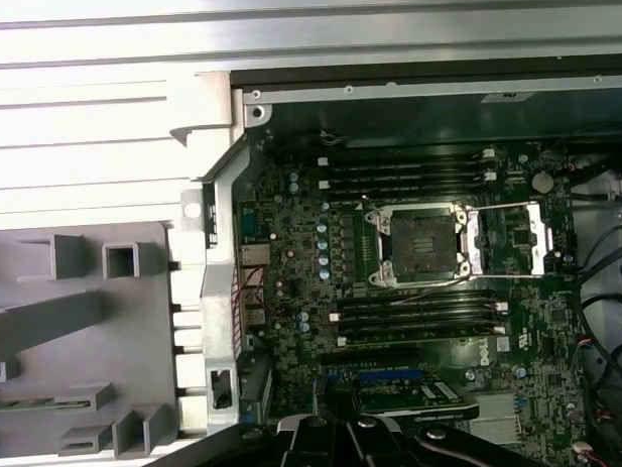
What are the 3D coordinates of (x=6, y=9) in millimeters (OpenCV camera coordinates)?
(-292, -215, 382)

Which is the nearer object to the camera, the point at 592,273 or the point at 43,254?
the point at 592,273

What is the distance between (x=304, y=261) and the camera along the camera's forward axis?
1.182 ft

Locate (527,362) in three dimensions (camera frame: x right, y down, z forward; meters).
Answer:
(0.199, 0.118, 0.362)

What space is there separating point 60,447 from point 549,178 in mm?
499

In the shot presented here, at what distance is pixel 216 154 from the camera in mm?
214

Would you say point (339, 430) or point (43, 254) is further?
point (43, 254)

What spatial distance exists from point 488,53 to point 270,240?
27.8 cm

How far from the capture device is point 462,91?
0.710ft

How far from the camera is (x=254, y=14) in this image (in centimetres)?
38.6

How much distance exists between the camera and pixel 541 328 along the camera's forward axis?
36.4 cm

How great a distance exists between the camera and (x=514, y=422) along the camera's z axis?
0.35m

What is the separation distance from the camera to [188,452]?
0.305 feet

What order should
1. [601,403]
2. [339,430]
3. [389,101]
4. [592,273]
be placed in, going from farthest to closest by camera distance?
[601,403] → [592,273] → [389,101] → [339,430]

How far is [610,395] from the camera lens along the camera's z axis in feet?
1.19

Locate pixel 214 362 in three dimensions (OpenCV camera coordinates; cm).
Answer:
(-5.1, 6.7, 20.7)

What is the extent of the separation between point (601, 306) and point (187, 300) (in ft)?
1.30

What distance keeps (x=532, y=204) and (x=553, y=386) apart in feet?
0.58

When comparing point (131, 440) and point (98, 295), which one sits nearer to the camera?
point (131, 440)

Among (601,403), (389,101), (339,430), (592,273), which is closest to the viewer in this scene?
(339,430)

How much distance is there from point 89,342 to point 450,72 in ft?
1.22

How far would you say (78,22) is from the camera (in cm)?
38.4

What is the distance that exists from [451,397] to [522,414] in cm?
11.4
